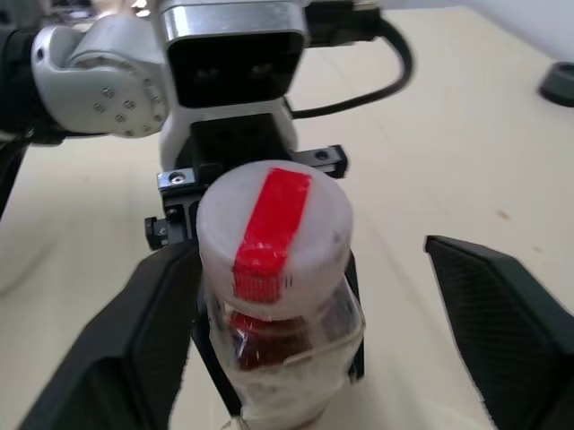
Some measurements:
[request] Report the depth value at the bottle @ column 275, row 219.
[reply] It's about 8.6 cm away.
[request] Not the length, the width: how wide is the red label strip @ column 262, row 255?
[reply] roughly 1.1 cm
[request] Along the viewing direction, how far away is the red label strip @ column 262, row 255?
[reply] I'd say 8.0 cm.
